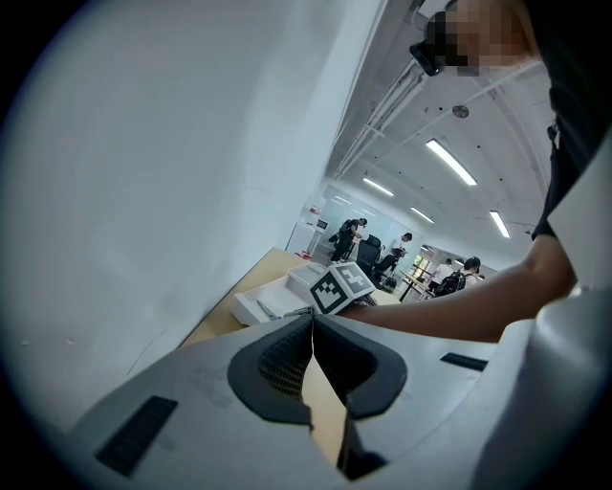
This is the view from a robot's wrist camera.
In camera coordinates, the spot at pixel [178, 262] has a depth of 15.6 cm.
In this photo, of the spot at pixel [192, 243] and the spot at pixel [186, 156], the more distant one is the spot at pixel [192, 243].
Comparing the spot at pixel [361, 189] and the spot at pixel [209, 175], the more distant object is the spot at pixel [361, 189].
